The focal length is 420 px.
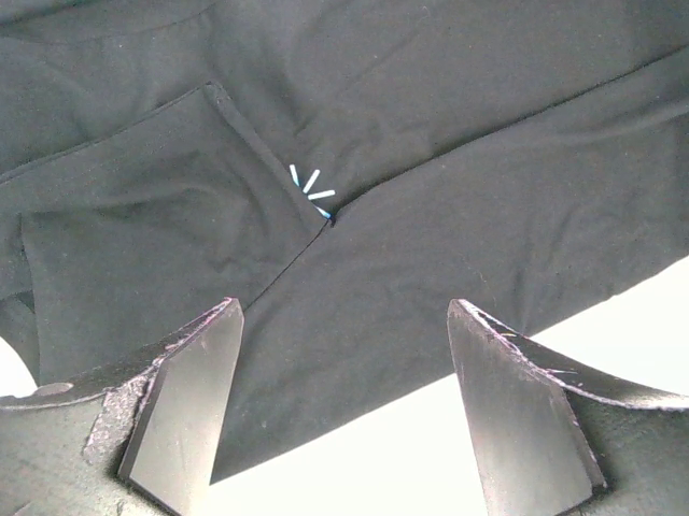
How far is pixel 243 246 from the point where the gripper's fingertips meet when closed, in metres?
0.189

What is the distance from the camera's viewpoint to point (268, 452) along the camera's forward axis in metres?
0.336

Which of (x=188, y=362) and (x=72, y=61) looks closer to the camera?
(x=188, y=362)

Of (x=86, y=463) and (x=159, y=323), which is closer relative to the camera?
(x=86, y=463)

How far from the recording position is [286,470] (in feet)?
1.130

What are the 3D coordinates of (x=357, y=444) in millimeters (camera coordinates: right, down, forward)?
(8, 155, 355)

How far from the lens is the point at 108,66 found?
11.41 inches

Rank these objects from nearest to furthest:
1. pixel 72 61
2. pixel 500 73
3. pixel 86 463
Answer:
1. pixel 86 463
2. pixel 72 61
3. pixel 500 73

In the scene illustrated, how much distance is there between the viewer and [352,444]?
0.354 metres

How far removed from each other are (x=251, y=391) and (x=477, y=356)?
251 millimetres

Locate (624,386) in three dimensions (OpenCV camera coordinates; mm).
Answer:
(51, 23, 77)

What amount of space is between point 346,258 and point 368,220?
0.114 ft

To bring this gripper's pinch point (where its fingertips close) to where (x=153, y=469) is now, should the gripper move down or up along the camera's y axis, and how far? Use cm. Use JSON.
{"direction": "down", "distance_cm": 2.4}

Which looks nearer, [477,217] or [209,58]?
[209,58]

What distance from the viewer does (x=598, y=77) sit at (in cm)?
37.1

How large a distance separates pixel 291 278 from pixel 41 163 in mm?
177

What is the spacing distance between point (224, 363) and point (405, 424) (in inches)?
10.67

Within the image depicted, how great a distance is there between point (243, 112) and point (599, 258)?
0.333 metres

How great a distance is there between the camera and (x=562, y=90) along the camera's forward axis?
36.3cm

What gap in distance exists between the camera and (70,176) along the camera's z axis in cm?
26.7

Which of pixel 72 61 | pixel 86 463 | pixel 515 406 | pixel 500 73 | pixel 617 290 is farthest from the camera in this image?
pixel 617 290

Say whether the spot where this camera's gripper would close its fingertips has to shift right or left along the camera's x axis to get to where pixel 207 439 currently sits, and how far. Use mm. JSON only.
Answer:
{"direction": "left", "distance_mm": 37}

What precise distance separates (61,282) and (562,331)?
1.361 ft

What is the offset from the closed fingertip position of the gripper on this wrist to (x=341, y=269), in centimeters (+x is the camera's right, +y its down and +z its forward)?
(-0.3, -1.1, 18.5)

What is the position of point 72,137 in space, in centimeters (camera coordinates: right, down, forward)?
(-19.1, -8.6, 28.8)

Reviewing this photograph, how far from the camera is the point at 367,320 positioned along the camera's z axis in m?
0.344

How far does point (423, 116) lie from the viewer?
1.102 feet
